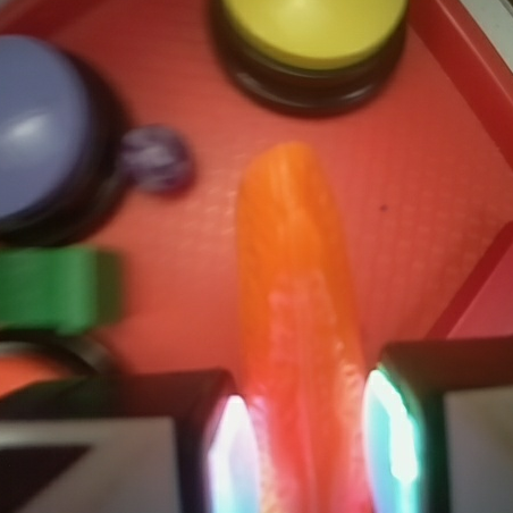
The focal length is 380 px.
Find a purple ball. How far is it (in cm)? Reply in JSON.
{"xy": [154, 158], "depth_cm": 13.6}
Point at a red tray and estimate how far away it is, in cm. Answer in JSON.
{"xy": [453, 156], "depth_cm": 17.7}
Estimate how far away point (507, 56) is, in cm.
18.6
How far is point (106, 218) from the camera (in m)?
0.158
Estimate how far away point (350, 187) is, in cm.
17.0
